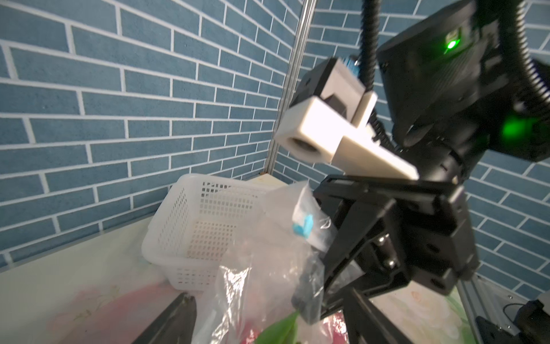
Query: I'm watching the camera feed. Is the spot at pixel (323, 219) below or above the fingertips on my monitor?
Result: Above.
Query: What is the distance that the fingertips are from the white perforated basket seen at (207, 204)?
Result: Around 42.1 centimetres.
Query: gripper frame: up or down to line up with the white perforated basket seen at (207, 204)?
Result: Down.
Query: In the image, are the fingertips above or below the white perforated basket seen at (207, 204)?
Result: Below.
